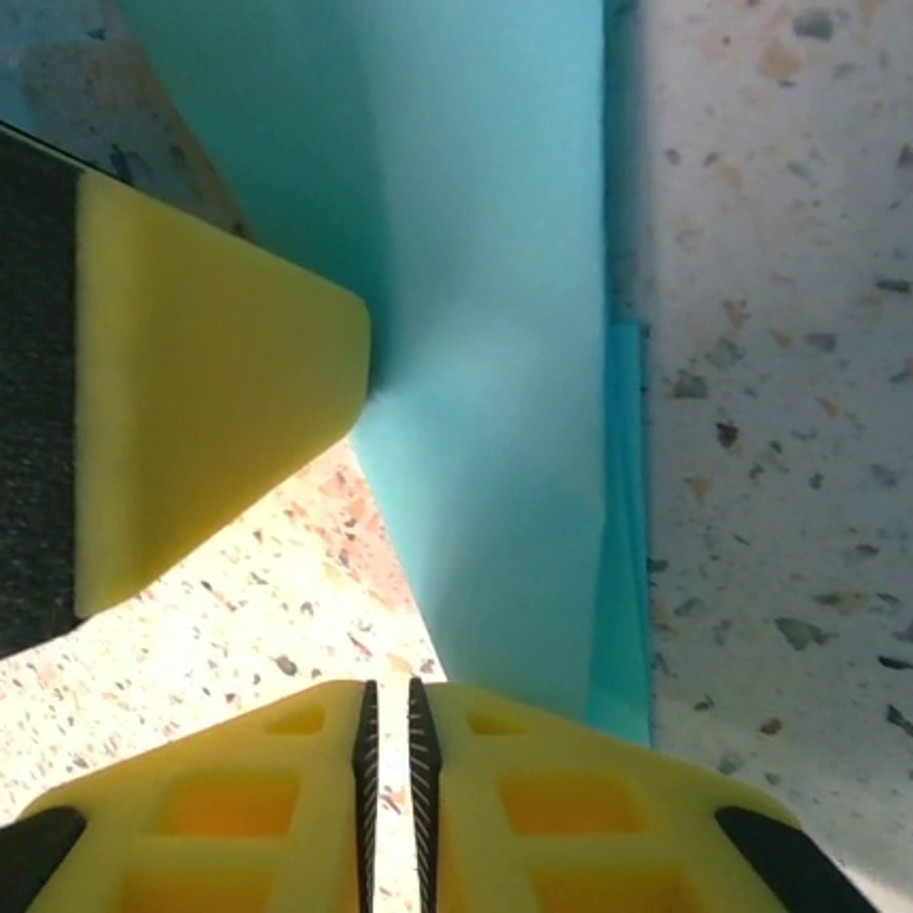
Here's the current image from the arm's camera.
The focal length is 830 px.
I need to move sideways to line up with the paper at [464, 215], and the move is 7 mm right.
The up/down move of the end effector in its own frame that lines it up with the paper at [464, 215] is 53 mm up.
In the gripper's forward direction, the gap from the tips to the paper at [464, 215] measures 18 mm.
